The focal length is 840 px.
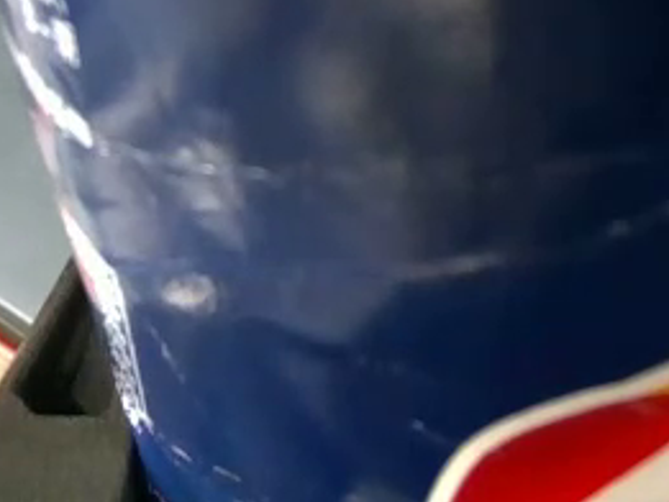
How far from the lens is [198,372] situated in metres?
0.06

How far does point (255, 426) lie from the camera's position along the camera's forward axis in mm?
61

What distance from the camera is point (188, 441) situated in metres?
0.07

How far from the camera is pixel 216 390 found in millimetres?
60

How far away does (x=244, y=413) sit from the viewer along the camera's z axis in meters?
0.06
